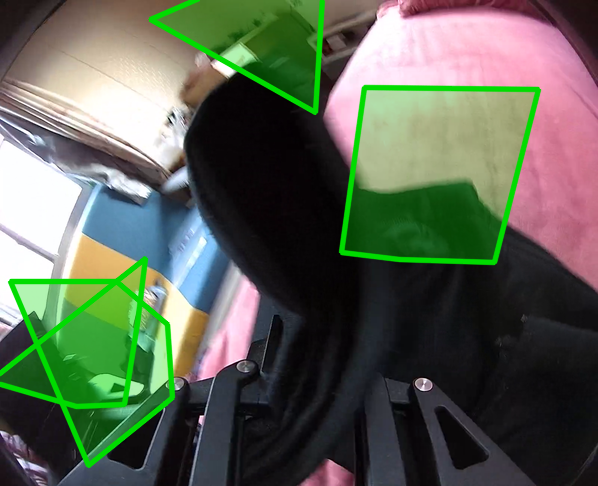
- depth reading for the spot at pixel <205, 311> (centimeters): 68.5
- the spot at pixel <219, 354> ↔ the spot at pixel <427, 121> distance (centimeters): 42.6
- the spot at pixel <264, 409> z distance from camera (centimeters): 6.7
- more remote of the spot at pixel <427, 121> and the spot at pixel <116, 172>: spot at pixel <116, 172>
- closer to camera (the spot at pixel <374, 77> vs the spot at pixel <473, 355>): spot at pixel <473, 355>
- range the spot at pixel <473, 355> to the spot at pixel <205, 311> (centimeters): 71.5
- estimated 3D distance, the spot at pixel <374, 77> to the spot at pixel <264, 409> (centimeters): 49.1
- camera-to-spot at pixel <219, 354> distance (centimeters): 31.2
